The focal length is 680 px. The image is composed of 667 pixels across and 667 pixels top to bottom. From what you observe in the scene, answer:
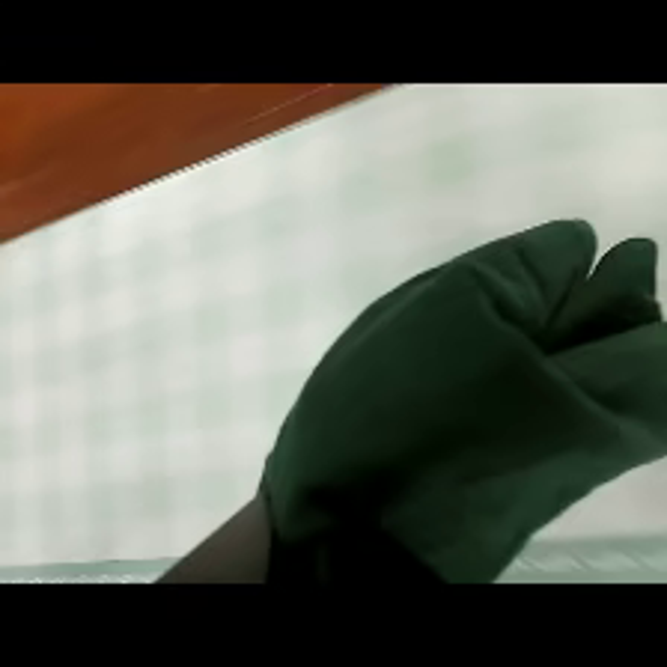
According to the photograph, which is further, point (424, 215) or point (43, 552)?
point (43, 552)

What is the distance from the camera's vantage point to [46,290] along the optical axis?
0.763 meters

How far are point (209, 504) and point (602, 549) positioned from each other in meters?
0.333

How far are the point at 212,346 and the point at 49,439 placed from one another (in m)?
0.240

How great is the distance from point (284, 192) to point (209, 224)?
0.280 ft

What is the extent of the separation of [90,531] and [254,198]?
1.248ft

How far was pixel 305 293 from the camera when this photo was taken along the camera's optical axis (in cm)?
59.4

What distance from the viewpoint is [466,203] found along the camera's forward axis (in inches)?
20.60

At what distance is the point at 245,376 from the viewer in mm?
620

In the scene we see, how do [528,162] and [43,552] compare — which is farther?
[43,552]

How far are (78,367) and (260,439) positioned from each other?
0.791 ft

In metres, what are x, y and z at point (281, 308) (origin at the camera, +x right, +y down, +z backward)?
(-0.007, -0.055, -0.606)

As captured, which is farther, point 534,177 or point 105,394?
point 105,394

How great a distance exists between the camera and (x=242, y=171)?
0.637m

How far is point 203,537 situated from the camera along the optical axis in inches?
25.05

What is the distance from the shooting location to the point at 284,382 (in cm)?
59.8

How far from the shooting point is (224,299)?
2.092ft

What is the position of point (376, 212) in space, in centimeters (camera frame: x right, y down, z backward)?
(7.2, -13.0, -56.2)

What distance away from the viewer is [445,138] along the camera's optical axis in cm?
53.4

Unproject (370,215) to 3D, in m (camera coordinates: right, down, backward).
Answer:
(0.067, -0.128, -0.565)

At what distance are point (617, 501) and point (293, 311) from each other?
29.4 cm
